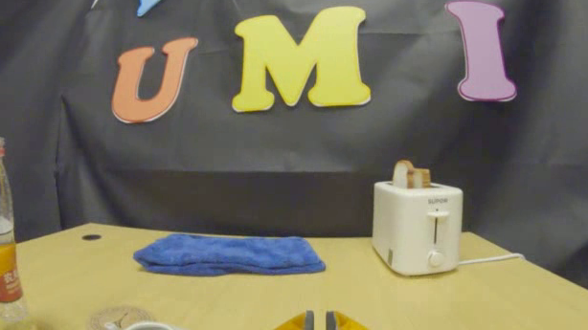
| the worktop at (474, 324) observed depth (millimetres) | 295 |
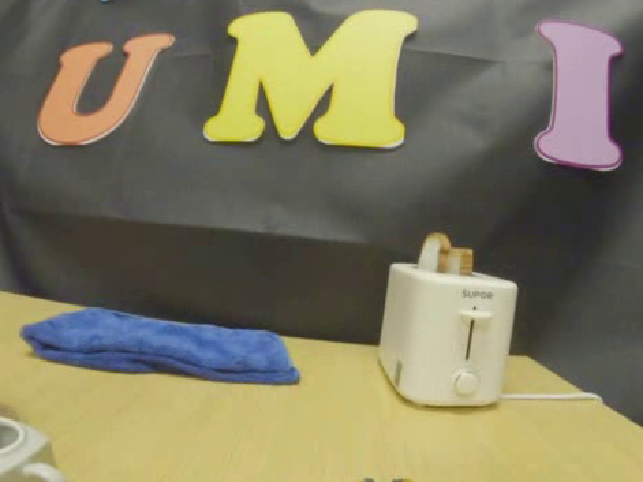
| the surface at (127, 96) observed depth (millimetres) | 794 |
